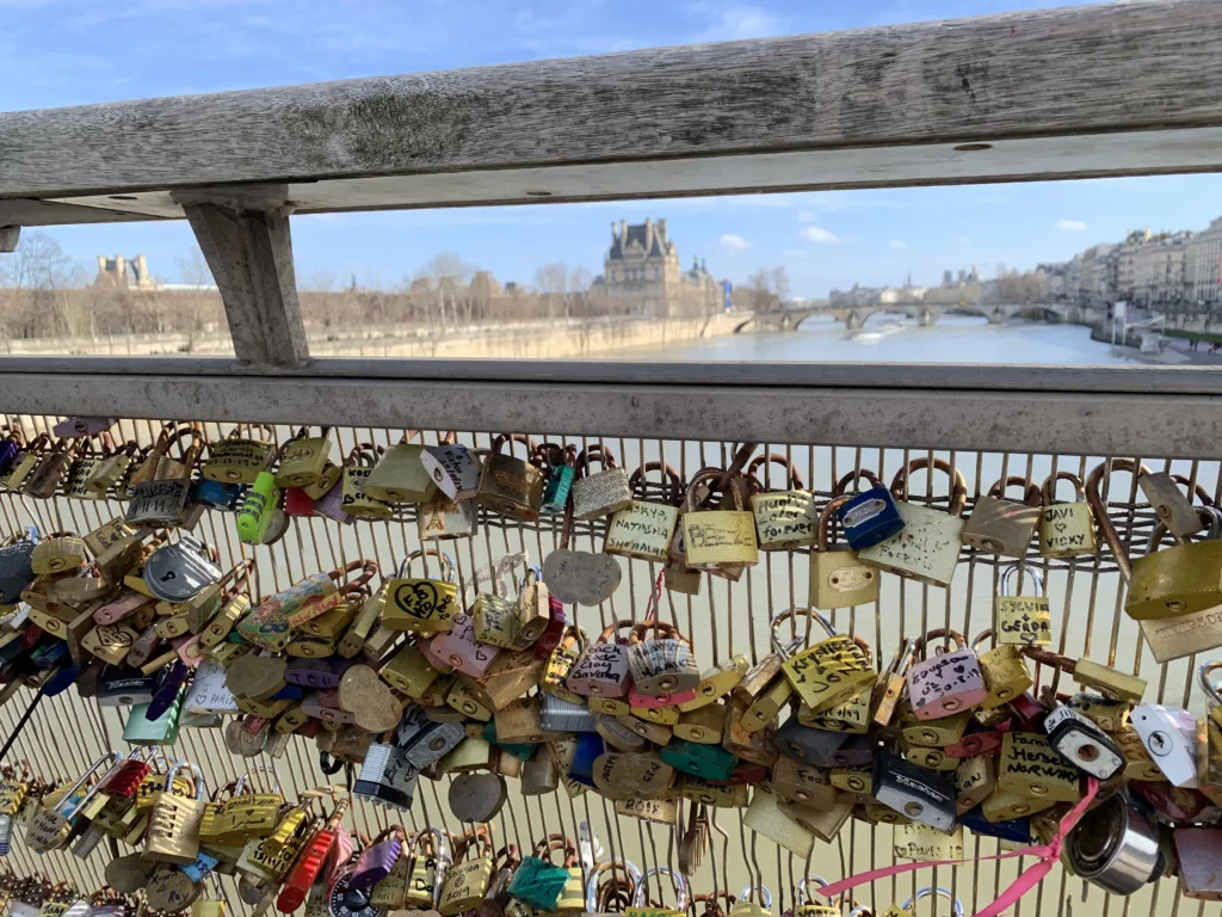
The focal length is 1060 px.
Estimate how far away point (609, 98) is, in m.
0.55
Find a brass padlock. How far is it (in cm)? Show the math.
Pixel: (838, 567)
Edge pixels: (825, 505), (849, 607)
Apparent size = sqrt((849 - 825)**2 + (607 - 505)**2) = 105 px
Actual size ~ 7.0 cm
Distance from the camera = focal length * actual size / apparent size = 1060 * 7.0 / 105 = 70.7 cm
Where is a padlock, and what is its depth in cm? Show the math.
Pixel: (923, 531)
Edge pixels: (909, 577), (944, 461)
Apparent size = sqrt((944 - 909)**2 + (577 - 461)**2) = 121 px
Actual size ~ 7.9 cm
Distance from the camera = focal length * actual size / apparent size = 1060 * 7.9 / 121 = 69.2 cm
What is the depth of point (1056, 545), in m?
0.67
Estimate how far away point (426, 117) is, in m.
0.57
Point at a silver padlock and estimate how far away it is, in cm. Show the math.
Pixel: (1115, 848)
Edge pixels: (1078, 823), (1158, 877)
Apparent size = sqrt((1158 - 1078)**2 + (877 - 823)**2) = 97 px
Actual size ~ 6.7 cm
Distance from the camera = focal length * actual size / apparent size = 1060 * 6.7 / 97 = 73.2 cm
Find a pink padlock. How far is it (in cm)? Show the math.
Pixel: (945, 679)
Edge pixels: (927, 719), (962, 634)
Apparent size = sqrt((962 - 927)**2 + (719 - 634)**2) = 92 px
Actual size ~ 6.2 cm
Distance from the camera = focal length * actual size / apparent size = 1060 * 6.2 / 92 = 71.4 cm
